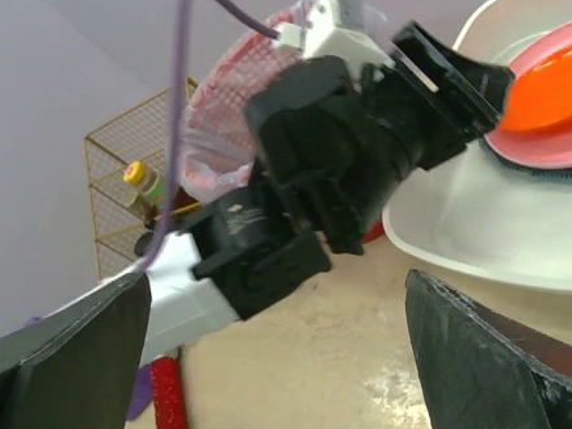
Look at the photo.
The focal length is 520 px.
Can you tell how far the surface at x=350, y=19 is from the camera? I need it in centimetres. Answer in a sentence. I'd say 35.5 centimetres.
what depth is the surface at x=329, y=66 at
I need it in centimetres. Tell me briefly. Depth: 29.2 centimetres.
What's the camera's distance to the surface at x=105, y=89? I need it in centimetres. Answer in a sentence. Its depth is about 95.9 centimetres.
